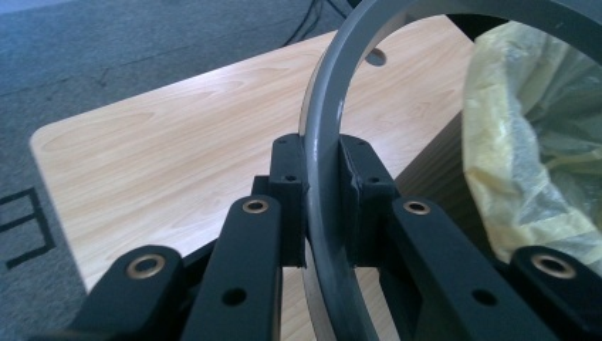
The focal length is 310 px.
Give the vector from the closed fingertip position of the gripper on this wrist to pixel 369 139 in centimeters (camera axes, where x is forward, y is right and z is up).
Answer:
(38.7, 10.6, 4.4)

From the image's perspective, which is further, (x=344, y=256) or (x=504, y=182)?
(x=504, y=182)

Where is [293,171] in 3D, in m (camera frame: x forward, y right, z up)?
(0.083, -0.002, 0.000)

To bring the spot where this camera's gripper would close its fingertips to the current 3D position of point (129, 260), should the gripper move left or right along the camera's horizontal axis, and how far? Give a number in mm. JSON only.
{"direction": "left", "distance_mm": 38}

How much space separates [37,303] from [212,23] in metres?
1.22

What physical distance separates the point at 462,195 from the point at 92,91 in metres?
1.30

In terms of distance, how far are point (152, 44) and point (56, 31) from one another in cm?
35.8

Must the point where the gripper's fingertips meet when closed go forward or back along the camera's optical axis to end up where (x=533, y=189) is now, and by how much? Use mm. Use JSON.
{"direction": "forward", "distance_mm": 60}

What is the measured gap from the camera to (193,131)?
0.44 metres

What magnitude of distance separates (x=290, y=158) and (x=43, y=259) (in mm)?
1101

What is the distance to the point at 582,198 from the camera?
11.93 inches

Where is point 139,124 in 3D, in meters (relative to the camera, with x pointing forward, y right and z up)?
(0.428, -0.225, 0.064)

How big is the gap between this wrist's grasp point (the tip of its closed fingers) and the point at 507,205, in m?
0.13

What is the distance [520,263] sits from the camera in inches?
2.40

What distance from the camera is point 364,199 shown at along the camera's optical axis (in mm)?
77

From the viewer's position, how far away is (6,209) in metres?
0.91

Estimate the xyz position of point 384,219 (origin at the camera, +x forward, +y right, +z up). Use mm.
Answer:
(79, 21, -13)

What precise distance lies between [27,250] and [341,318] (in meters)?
1.14

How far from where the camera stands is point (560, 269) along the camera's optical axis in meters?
0.06

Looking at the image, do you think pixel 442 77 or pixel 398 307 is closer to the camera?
pixel 398 307

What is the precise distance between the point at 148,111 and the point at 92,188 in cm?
12.8

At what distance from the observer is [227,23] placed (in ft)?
4.66

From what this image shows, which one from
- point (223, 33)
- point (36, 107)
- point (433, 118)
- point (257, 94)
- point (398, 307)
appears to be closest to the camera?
point (398, 307)

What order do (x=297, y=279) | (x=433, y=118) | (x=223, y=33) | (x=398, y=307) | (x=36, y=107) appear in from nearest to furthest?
(x=398, y=307), (x=297, y=279), (x=433, y=118), (x=36, y=107), (x=223, y=33)

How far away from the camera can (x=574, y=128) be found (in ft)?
0.98

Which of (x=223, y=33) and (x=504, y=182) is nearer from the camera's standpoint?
(x=504, y=182)

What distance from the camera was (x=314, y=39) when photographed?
1.872 feet
